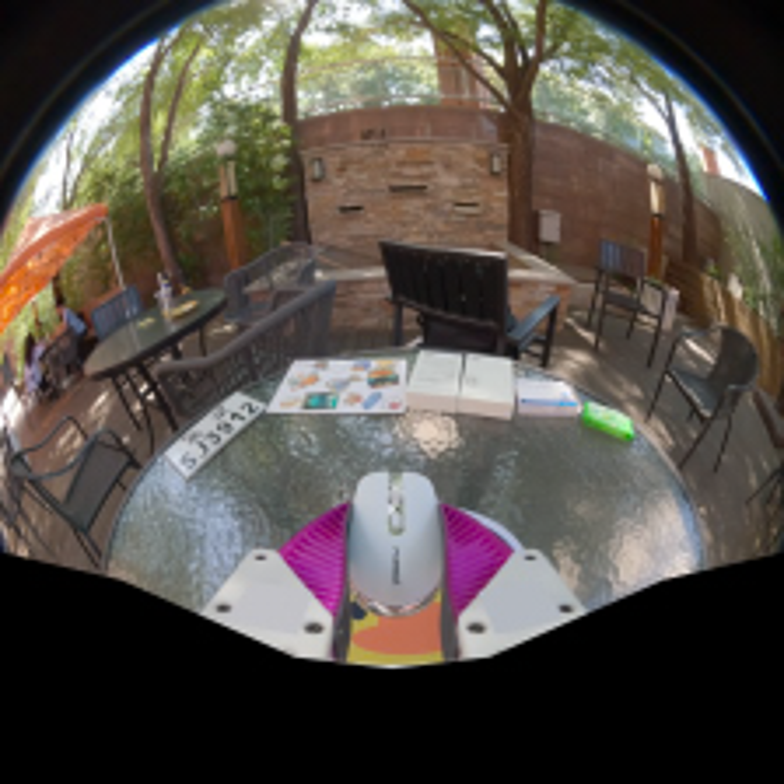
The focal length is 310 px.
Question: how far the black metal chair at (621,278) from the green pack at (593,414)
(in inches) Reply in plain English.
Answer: Looks like 162.3 inches.

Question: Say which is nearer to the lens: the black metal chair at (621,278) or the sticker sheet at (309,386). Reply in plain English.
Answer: Looks like the sticker sheet.

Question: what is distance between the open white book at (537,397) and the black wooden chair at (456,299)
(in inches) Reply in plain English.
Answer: That's roughly 22.9 inches.

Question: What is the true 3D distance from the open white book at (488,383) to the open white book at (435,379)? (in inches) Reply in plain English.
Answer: Just about 3.1 inches.

